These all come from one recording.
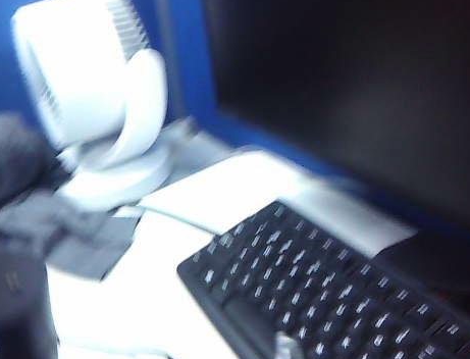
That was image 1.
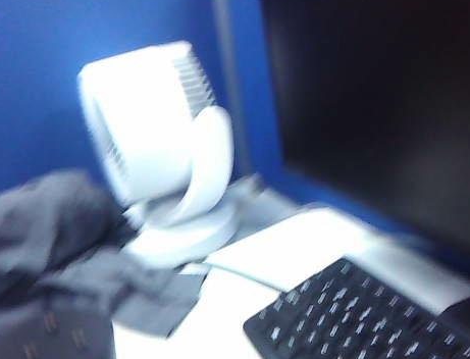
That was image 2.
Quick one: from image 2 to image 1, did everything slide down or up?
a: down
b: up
b
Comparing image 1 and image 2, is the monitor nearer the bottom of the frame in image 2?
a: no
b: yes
b
